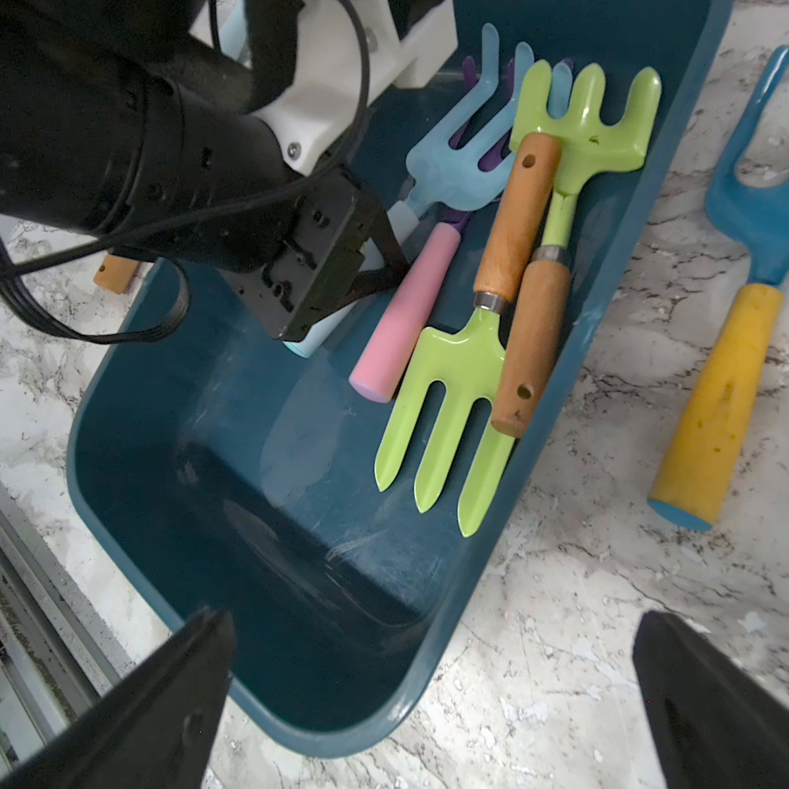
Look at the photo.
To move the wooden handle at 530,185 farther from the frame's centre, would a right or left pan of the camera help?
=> Left.
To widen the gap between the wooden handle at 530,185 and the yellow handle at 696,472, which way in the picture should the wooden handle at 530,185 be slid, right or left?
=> Left.
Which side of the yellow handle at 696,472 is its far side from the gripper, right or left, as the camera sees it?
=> Right.
